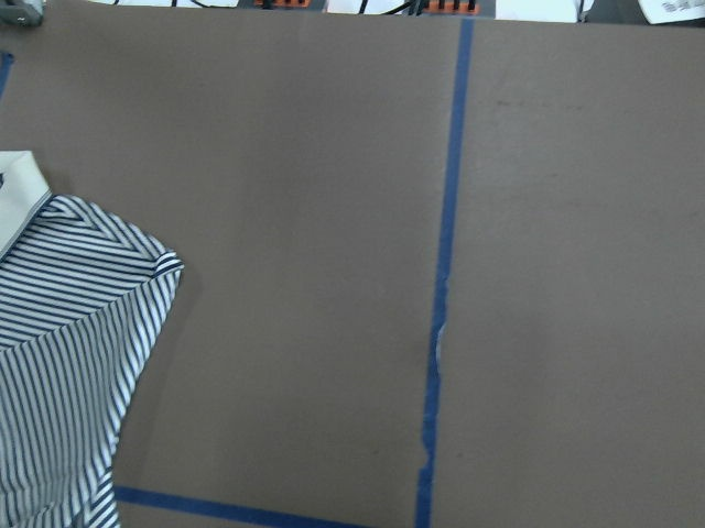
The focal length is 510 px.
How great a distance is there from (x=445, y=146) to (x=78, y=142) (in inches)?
12.01

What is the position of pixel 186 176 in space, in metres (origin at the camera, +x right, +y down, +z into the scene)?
(-0.135, -0.069, 0.411)

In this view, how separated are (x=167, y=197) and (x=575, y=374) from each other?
1.086 feet

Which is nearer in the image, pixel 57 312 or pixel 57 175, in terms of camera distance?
pixel 57 312

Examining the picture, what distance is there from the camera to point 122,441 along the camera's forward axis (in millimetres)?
360

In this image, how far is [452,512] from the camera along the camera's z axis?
33.0 cm

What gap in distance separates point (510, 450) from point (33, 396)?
34.2 cm

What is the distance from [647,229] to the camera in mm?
365

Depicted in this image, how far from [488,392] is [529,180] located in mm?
159

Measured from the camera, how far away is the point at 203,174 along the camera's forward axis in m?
0.410

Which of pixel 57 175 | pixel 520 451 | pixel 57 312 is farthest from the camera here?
pixel 57 175

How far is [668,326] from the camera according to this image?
34.6 cm

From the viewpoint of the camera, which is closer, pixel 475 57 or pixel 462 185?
pixel 462 185

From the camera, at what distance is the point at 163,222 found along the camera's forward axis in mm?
403

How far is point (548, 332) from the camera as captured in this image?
353 mm

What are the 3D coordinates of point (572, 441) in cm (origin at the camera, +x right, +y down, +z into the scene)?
(14.3, 11.8, 33.4)

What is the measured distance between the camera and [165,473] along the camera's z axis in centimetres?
35.2

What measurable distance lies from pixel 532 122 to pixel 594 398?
0.682ft

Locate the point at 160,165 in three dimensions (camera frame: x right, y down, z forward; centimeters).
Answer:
(-15.8, -7.9, 41.5)

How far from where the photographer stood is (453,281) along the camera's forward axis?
0.369 meters

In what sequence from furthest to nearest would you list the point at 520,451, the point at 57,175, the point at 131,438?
the point at 57,175 > the point at 131,438 > the point at 520,451

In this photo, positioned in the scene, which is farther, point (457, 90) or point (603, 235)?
point (457, 90)

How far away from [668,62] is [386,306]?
0.293m
